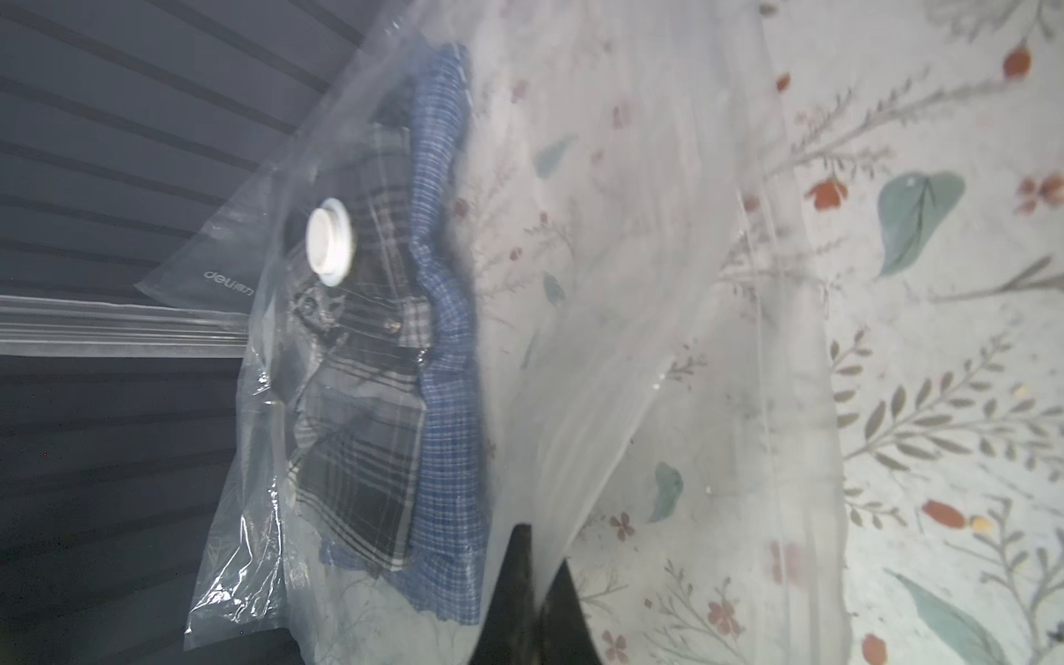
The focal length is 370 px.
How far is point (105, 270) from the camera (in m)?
0.421
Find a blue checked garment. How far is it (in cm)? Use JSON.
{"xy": [438, 583], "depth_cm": 22.1}
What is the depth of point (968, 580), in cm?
11.2
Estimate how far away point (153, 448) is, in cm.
44.2
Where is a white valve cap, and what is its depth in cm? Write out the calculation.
Position in the image: (330, 239)
Edge pixels: (305, 242), (356, 242)
Size in the image = 356 - 305 = 51 px
Physical size ≈ 3.4 cm
Distance = focal length * physical size / size in the image = 370 * 3.4 / 51 = 24.7 cm
